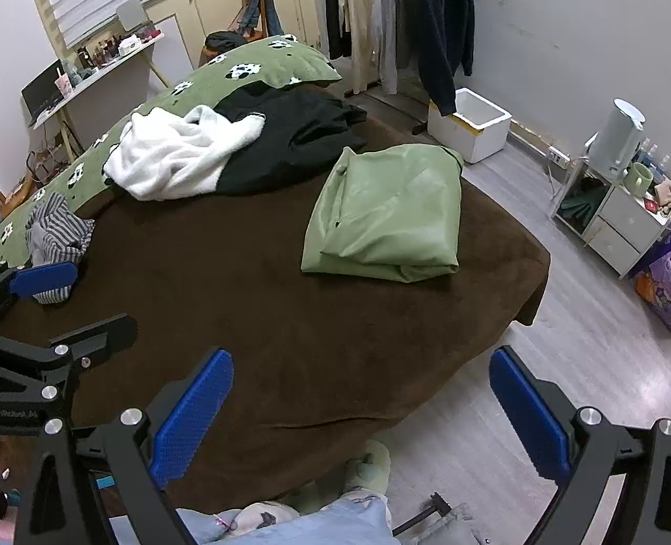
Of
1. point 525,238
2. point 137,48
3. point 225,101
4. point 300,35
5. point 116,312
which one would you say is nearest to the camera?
point 525,238

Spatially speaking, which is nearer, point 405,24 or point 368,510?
point 368,510

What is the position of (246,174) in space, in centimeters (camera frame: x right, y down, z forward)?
(-23.2, -24.8, 77.7)

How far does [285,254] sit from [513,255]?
1.537 feet

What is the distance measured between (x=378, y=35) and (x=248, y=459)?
1.496 metres

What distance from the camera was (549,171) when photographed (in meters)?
1.238

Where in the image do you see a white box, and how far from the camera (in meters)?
(471, 123), 1.169 meters

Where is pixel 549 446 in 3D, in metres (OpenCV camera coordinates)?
(0.060, 0.052, 0.067)

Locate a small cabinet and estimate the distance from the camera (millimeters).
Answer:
(622, 217), 787 millimeters

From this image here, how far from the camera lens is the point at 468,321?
52.3 centimetres

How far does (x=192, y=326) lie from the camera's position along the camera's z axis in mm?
614

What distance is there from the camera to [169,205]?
2.697 ft

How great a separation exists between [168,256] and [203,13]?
2067 millimetres

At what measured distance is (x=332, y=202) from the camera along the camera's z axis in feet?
2.161

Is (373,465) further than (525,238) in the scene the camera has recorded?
Yes

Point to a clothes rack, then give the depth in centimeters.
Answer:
(397,8), 95.0 centimeters

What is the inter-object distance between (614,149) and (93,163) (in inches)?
70.30

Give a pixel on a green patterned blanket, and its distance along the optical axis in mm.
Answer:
[236, 77], 927 mm

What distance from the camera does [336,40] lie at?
4.360 ft

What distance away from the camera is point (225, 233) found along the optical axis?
28.79 inches

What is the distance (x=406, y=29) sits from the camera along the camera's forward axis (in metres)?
1.017
